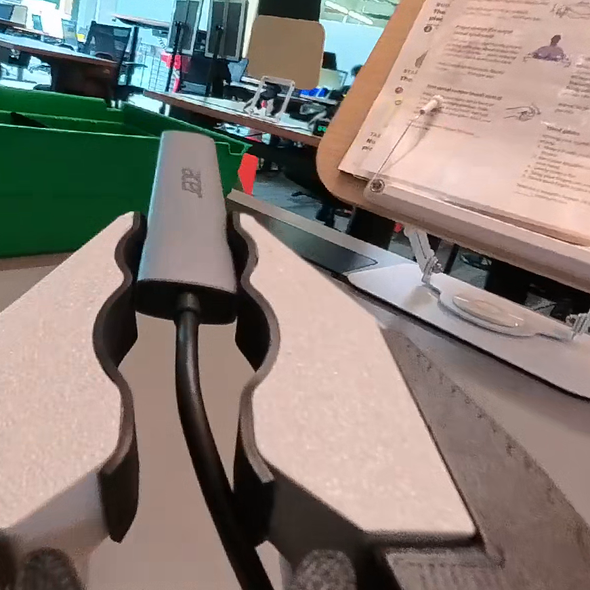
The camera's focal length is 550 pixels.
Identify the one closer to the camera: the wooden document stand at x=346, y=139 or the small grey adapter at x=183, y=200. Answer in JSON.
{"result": "small grey adapter"}

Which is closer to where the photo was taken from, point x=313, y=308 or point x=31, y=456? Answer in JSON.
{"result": "point x=31, y=456"}

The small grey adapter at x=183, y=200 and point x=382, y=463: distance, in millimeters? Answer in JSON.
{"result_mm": 86}

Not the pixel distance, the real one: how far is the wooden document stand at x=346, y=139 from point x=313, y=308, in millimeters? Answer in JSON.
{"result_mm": 420}

